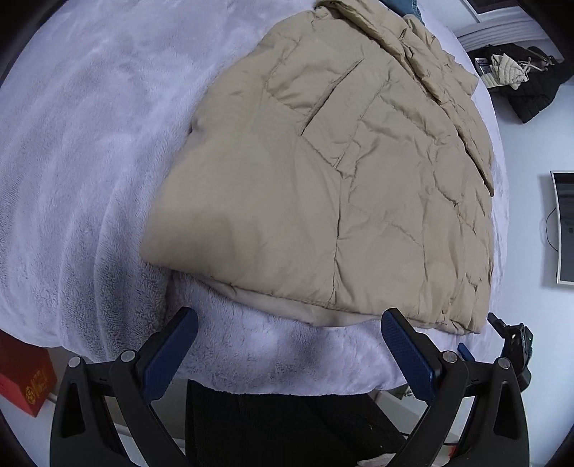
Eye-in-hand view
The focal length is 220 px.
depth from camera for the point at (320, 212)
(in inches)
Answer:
5.4 in
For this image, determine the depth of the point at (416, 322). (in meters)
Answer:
0.189 m
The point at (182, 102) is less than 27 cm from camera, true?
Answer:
yes
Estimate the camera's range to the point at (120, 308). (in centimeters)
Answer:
8.9 cm
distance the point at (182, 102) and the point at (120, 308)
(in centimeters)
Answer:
12.9 cm
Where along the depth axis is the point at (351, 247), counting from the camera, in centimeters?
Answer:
15.0 cm
